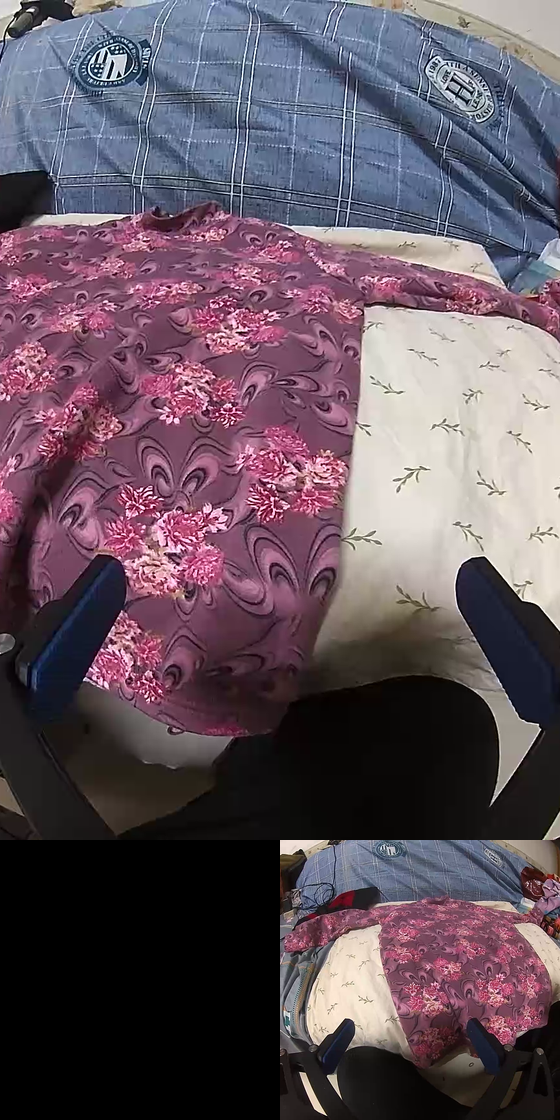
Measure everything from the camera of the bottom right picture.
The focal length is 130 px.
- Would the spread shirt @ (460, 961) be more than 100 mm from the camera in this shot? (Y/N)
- Y
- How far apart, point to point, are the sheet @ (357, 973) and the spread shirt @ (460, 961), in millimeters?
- 196 mm
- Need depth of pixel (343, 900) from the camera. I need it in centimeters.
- 39.5 cm
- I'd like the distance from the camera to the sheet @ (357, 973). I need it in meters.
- 0.229 m
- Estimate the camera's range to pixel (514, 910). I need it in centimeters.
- 48.8 cm
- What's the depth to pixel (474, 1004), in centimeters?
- 19.4 cm
